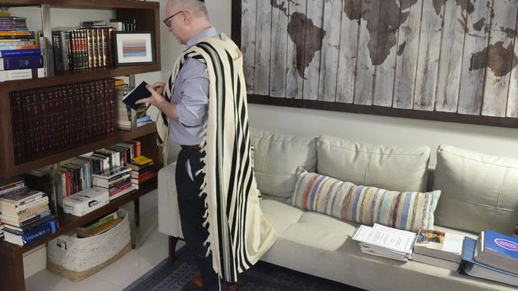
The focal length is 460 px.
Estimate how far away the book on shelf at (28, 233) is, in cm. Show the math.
Edge pixels: (3, 238), (58, 228)
Actual span ~ 28.7 cm
Span in pixels = sqrt((58 - 3)**2 + (238 - 228)**2) = 56 px
Depth = focal length * actual span / span in pixels = 460 * 28.7 / 56 = 235.8 cm
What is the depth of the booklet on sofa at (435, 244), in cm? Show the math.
Edge pixels: (415, 239), (462, 249)
Actual span ~ 22.3 cm
Span in pixels = sqrt((462 - 415)**2 + (249 - 239)**2) = 48 px
Depth = focal length * actual span / span in pixels = 460 * 22.3 / 48 = 213.7 cm
